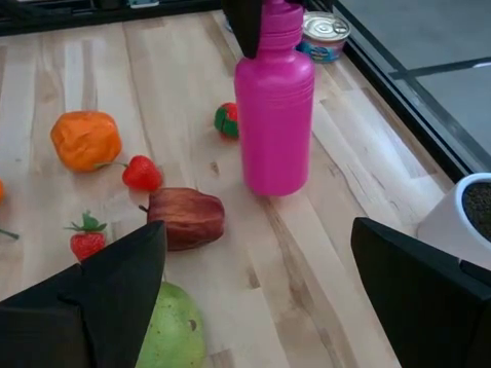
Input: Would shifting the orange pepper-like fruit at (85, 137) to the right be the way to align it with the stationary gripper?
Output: yes
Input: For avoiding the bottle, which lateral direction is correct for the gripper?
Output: left
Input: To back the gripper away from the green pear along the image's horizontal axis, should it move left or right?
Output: right
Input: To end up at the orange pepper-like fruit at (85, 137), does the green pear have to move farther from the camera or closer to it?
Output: farther
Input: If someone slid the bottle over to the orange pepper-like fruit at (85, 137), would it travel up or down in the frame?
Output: down
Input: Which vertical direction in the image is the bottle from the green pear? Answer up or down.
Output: up
